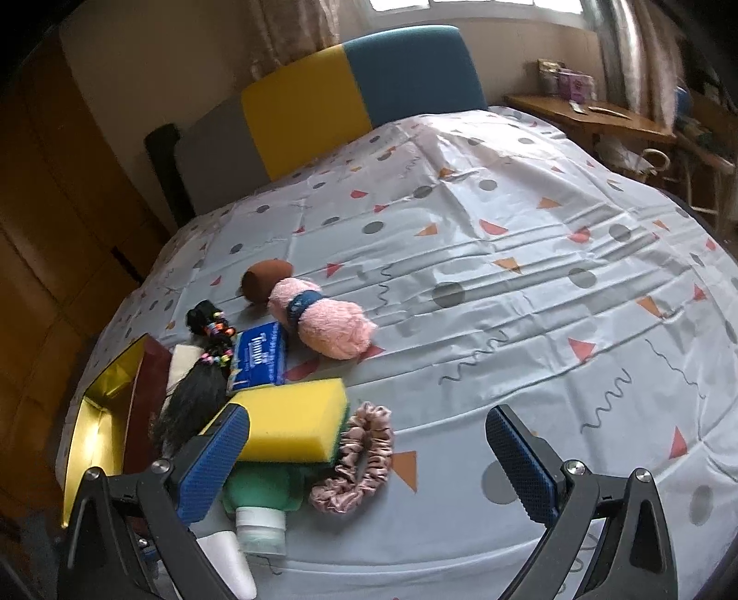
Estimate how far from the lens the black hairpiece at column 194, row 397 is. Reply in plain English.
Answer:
About 0.203 m from the camera.
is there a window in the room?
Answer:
yes, part of a window shows at the top of the photo.
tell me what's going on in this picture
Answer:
a gripper is over a bed with a patterned sheet, where a yellow sponge, a pink scrunchie, a rolled pink towel, some black hair with beads and a few other items are bunched up on the left.
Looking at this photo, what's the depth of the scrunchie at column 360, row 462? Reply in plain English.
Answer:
Approximately 0.179 m.
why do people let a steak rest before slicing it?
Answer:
resting helps the meat hold on to its juices so less runs out when you cut it.
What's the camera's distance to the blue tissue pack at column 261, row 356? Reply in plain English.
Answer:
It's roughly 0.247 m from the lens.
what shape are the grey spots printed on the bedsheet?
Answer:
round, like circles or ovals
